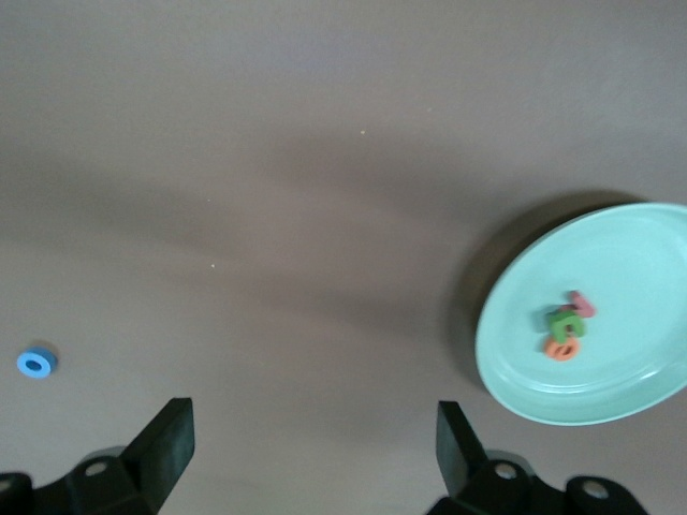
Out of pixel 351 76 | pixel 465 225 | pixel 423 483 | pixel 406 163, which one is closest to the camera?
pixel 351 76

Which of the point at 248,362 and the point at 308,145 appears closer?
the point at 308,145

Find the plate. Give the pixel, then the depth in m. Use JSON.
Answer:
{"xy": [633, 365], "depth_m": 0.349}

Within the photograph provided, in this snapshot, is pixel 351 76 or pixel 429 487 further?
pixel 429 487

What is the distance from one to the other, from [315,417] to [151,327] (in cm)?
15.9

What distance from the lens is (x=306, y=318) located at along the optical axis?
12.77 inches

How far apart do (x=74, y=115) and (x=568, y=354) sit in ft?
1.295

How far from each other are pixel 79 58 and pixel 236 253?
5.85 inches

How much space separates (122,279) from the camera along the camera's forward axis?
11.93 inches

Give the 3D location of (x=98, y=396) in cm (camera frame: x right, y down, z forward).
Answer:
(-21.1, 11.7, 35.0)

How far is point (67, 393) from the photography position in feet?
1.138

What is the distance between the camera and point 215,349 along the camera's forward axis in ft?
1.094

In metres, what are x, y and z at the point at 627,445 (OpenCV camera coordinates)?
(0.275, 0.183, 0.403)

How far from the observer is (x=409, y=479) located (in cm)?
41.0

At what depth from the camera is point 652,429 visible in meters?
0.394

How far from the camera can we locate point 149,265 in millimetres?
299

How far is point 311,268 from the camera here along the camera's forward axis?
30.6 cm

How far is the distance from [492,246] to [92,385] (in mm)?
342
